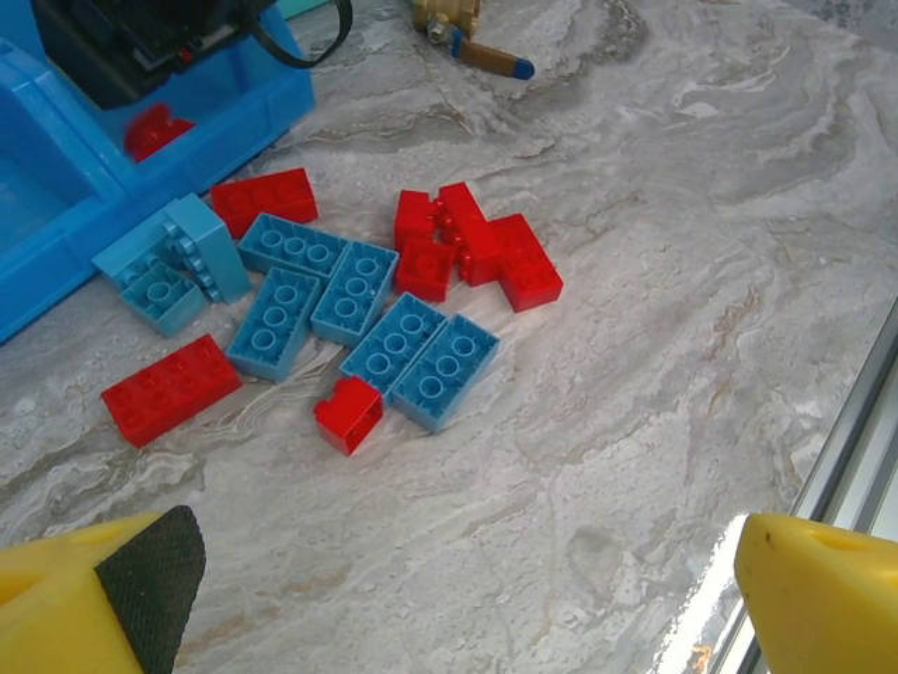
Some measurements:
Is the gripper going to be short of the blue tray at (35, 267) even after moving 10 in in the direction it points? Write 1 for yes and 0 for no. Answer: 0
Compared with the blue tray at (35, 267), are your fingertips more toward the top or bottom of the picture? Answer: Bottom
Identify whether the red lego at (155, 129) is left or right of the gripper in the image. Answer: Left
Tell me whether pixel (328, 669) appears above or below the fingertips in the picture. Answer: Below
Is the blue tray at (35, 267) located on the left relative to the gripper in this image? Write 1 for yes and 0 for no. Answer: 1
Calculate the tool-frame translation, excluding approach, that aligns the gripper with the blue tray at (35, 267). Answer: 0.231 m to the left, 0.021 m down
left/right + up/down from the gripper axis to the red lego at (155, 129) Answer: 0.211 m to the left, 0.039 m up
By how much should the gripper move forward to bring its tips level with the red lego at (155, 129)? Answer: Approximately 0.326 m
